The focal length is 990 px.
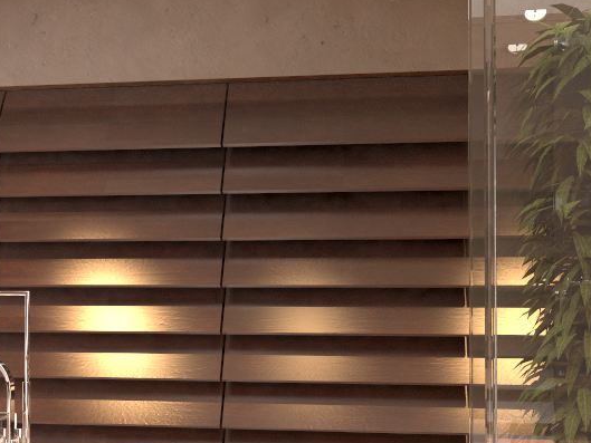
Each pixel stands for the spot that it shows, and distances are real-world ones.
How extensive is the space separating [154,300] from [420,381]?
3.67 ft

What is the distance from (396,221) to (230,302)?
2.42 feet

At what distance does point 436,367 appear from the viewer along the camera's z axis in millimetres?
3898

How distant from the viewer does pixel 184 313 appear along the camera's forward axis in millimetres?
4008

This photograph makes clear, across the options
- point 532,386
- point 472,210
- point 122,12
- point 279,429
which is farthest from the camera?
point 122,12

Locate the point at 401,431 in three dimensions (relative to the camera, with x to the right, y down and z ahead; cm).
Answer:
(41, 82, 386)

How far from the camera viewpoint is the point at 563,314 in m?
1.93

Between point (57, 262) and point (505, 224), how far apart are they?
8.38 feet

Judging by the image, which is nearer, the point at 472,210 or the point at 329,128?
the point at 472,210

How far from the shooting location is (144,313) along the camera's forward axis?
403 centimetres

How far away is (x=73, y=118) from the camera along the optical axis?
163 inches

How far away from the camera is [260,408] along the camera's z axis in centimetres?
395

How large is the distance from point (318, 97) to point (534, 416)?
2379 mm

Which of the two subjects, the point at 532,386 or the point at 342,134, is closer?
the point at 532,386

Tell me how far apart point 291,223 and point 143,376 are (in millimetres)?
861

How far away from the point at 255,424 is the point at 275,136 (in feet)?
3.79

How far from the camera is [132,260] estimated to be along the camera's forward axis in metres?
4.06

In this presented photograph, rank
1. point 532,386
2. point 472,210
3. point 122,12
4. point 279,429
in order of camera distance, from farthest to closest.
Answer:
point 122,12 → point 279,429 → point 472,210 → point 532,386

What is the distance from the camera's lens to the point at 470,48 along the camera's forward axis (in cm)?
227

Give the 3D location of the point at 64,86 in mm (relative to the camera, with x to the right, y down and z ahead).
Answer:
(-991, -580, 4213)

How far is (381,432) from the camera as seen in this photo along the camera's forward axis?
3878 mm

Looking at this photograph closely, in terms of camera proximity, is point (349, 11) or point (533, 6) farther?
point (349, 11)

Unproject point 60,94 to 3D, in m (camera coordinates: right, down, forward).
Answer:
(-1.01, -0.55, 4.23)
